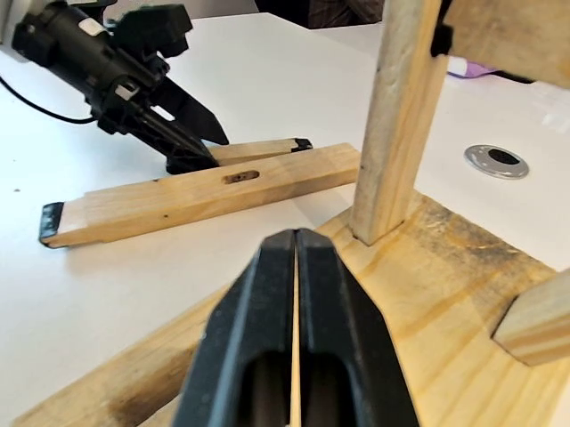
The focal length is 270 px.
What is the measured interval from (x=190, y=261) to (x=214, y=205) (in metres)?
0.046

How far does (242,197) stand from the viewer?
20.9cm

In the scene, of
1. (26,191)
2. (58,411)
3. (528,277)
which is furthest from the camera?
(26,191)

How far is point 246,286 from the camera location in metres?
0.068

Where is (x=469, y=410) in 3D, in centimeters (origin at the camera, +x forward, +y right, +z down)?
(10.5, 7.1, 7.2)

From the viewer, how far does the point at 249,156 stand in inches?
9.89

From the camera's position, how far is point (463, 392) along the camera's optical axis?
110 mm

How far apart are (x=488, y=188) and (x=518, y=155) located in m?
0.087

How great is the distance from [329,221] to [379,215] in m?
0.034

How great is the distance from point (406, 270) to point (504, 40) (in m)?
0.106

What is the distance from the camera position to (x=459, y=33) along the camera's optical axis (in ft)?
0.333

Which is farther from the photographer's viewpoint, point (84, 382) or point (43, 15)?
point (43, 15)

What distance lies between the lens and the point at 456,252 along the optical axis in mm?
159

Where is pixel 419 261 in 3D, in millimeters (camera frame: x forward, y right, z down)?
(154, 75, 20)

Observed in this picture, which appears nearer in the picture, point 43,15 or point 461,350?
point 461,350

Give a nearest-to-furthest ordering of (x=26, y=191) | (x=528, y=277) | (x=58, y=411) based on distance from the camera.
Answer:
(x=58, y=411), (x=528, y=277), (x=26, y=191)

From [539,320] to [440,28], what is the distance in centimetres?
12.3

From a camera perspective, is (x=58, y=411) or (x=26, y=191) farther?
(x=26, y=191)

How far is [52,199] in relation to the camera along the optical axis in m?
0.220

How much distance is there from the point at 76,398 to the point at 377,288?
13.7cm

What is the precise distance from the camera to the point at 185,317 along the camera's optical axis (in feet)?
0.402

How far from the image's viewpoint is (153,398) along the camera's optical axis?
105 millimetres

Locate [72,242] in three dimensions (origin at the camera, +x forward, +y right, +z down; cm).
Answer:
(18.3, -14.6, 1.1)
